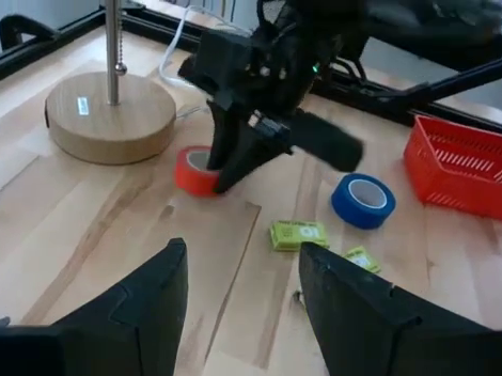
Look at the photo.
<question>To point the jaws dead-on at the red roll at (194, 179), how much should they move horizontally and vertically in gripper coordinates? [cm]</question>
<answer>Move 2.8 cm left and 4.3 cm down.</answer>
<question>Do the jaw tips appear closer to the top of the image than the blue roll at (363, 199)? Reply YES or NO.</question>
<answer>NO.</answer>
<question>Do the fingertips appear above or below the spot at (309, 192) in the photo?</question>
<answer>In the photo, the fingertips are below the spot at (309, 192).</answer>
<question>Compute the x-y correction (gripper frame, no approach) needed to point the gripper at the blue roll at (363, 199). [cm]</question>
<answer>It's 15.0 cm right and 7.5 cm down.</answer>
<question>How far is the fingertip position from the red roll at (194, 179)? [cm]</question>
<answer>Estimated at 22.4 cm.</answer>
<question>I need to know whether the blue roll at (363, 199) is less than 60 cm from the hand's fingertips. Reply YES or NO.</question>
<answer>YES</answer>
